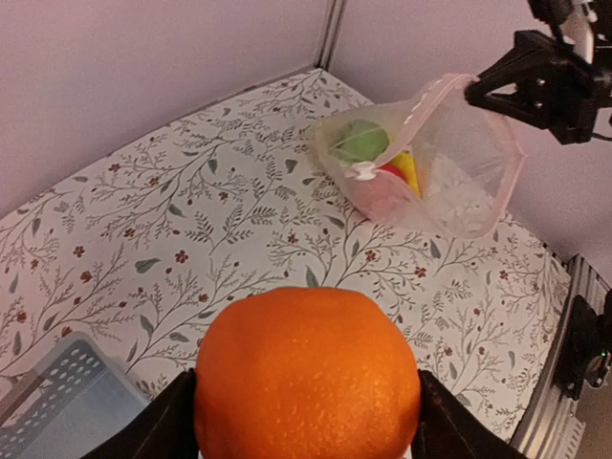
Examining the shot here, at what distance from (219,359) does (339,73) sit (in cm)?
76.8

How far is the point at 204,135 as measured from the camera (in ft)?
1.639

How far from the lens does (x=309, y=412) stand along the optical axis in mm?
63

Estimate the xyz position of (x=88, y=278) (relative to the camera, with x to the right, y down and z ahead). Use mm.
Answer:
(-261, 65, 336)

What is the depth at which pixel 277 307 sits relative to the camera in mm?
82

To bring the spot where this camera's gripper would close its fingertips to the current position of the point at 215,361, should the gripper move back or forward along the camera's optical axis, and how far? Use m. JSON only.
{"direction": "back", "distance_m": 0.019}

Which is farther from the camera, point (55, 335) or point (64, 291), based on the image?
point (64, 291)

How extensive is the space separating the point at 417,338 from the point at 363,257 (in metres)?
0.127

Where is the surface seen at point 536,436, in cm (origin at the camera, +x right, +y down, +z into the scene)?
(32.5, 29.3, 30.5)

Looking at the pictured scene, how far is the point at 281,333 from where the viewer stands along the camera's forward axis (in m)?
0.075

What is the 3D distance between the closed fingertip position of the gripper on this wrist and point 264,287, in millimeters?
287

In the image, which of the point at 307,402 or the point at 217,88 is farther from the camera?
the point at 217,88

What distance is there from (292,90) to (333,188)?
26.1 cm

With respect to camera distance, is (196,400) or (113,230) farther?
(113,230)

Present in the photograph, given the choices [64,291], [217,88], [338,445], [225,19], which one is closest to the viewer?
[338,445]

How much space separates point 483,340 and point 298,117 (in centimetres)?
47.2

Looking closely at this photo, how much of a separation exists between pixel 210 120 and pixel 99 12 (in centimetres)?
26.3

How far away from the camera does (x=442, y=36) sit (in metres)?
0.514

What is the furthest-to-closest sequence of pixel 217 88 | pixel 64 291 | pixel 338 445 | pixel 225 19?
pixel 217 88, pixel 225 19, pixel 64 291, pixel 338 445

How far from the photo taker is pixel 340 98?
627mm

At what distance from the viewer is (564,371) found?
36.0 cm

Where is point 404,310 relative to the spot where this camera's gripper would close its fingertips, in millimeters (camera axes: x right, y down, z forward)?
(128, 56, 297)

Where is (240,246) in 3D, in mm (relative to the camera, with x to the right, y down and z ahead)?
(-78, 26, 401)

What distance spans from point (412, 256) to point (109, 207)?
0.427 metres

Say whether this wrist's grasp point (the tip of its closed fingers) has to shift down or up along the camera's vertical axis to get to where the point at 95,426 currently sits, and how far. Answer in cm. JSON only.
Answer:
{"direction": "down", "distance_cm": 15.6}

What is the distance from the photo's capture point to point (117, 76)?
1.264ft

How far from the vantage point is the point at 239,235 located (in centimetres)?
40.9
